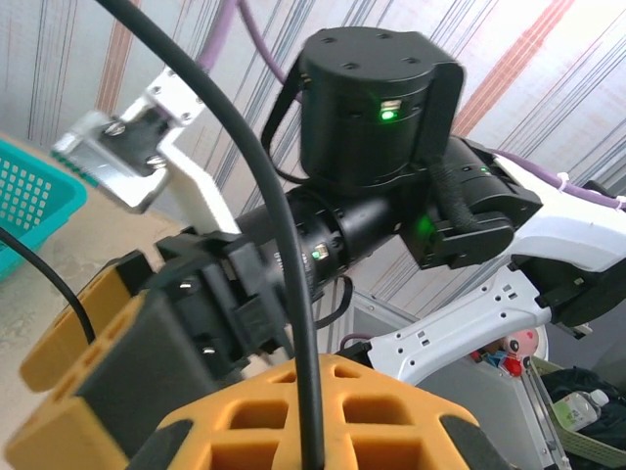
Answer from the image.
Question: Roughly how far is pixel 236,209 from pixel 293,284 in the actual scene?
Answer: 68.0 centimeters.

Question: Is pixel 312,112 out past 30 centimeters from the camera? Answer yes or no.
Answer: No.

Question: Need depth of pixel 552,376 from the camera.
Answer: 101.2 centimeters.

Question: How far off is pixel 563,447 from whoever took this picture?
Answer: 80.7 centimeters.

Question: Along the viewing direction, how far away is pixel 293,284?
Answer: 6.4 centimeters.

